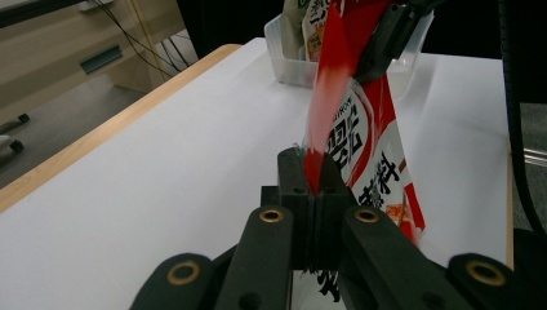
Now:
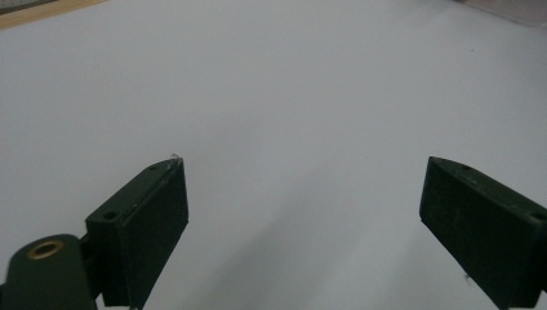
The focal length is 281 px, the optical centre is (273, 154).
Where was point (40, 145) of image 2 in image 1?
out of view
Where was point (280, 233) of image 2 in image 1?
out of view
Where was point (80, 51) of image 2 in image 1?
[19, 250]
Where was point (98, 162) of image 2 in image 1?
out of view
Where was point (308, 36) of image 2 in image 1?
[215, 171]
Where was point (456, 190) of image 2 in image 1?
on the gripper
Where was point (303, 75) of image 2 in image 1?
[213, 216]
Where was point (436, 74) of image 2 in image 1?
hidden
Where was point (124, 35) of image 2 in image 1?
[58, 219]
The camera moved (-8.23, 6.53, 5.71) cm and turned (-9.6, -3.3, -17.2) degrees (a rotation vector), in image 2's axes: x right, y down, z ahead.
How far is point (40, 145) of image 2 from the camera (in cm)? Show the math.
Same point in image 1: out of view, so can't triangulate
Depth by eye ≈ 18.8 cm
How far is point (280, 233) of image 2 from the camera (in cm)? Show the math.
Same point in image 1: out of view, so can't triangulate
Depth by eye ≈ 15.7 cm
